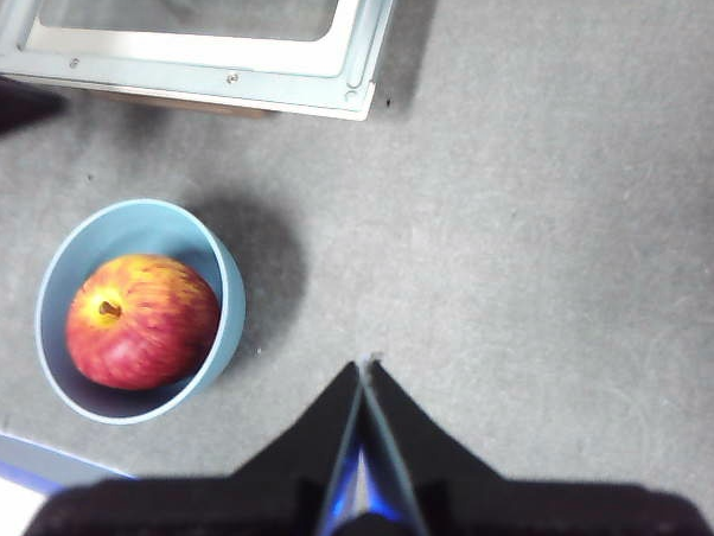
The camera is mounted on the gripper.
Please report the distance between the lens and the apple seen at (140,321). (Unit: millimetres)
280 mm
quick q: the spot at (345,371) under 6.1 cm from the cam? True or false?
false
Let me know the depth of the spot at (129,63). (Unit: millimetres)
354 mm
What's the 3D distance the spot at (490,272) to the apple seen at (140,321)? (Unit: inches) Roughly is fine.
7 in
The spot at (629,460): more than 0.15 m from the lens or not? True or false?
true
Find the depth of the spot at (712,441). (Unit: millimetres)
250 mm
